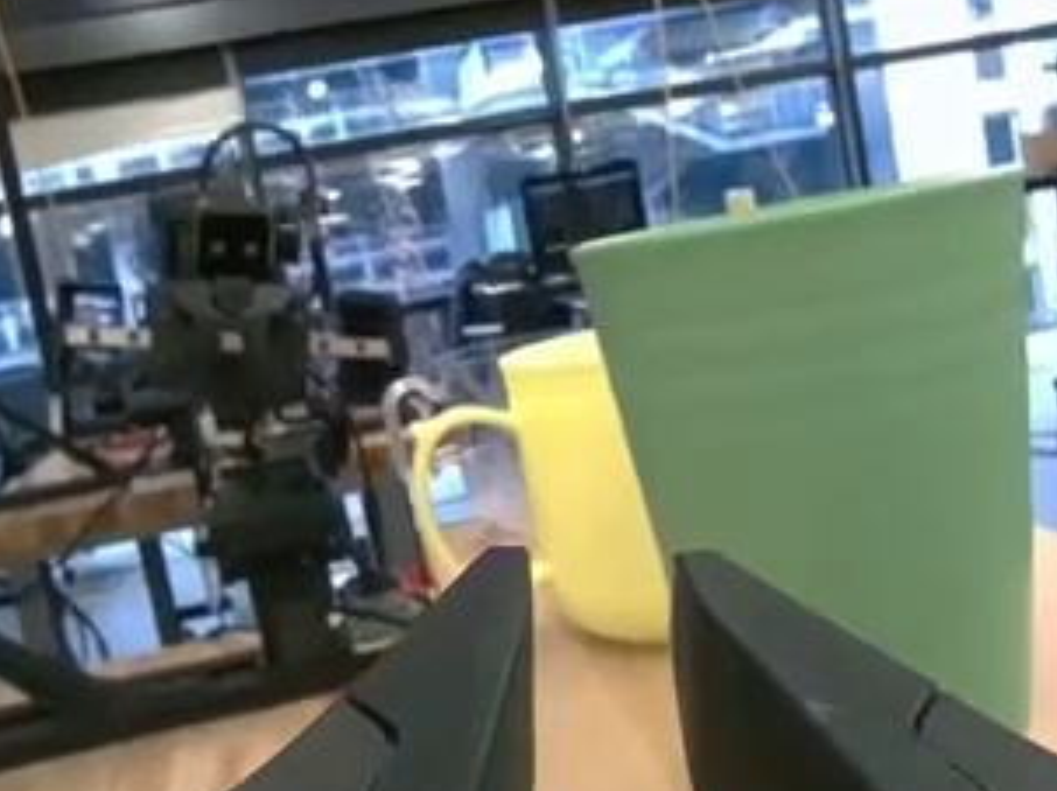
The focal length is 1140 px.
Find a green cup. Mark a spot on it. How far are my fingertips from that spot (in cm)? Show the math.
Where the fingertips would meet: at (628, 594), depth ≈ 10.9 cm
Green cup: at (824, 439), depth ≈ 19.1 cm
Forward = object depth - fingertip depth = 19.1 - 10.9 = 8.2 cm
Right of the fingertips ≈ 4.1 cm
Down from the fingertips ≈ -1.2 cm
Distance = √(forward² + right² + down²) = √(8.2² + 4.1² + (-1.2)²) = 9.2 cm
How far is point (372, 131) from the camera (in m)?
4.55
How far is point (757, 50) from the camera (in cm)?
466.0
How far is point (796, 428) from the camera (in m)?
0.19
